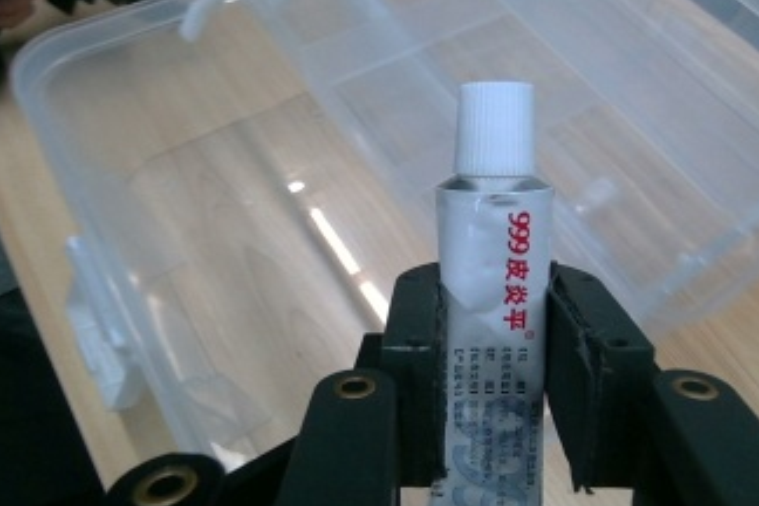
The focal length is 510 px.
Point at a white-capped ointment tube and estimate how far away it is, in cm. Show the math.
Pixel: (486, 502)
Opposite edges: (448, 317), (544, 320)
Size in pixels = √((544 - 448)² + (320 - 317)²) = 96 px
Real size ≈ 1.7 cm
Depth = focal length × real size / size in pixels = 510 × 1.7 / 96 = 9.0 cm
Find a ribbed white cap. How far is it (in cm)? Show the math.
Pixel: (495, 144)
Opposite edges: (494, 83), (494, 174)
Size in pixels = 174 - 83 = 91 px
Real size ≈ 1.6 cm
Depth = focal length × real size / size in pixels = 510 × 1.6 / 91 = 9.0 cm
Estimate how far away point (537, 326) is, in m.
0.092
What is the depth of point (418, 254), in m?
0.344
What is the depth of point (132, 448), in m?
0.275
